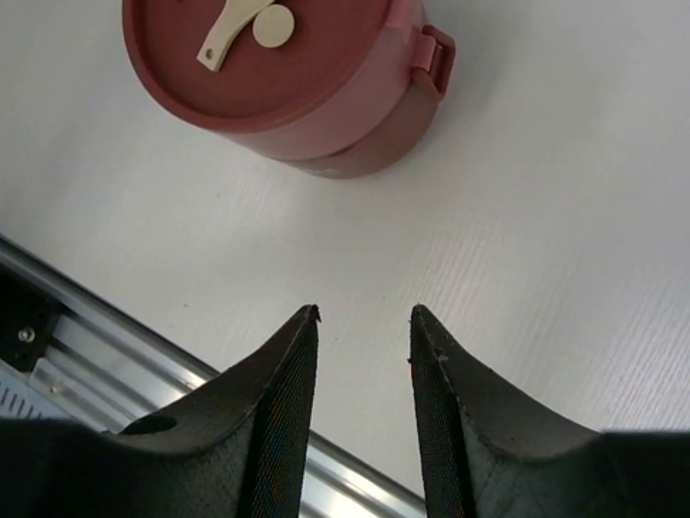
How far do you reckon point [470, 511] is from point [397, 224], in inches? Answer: 13.6 inches.
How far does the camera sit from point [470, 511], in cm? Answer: 6.4 centimeters.
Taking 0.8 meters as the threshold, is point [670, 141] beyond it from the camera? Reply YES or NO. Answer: NO.
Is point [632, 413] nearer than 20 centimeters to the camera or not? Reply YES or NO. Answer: NO.
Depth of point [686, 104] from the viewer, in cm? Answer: 34.3 centimeters.
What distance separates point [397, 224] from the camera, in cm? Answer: 40.6 centimeters.
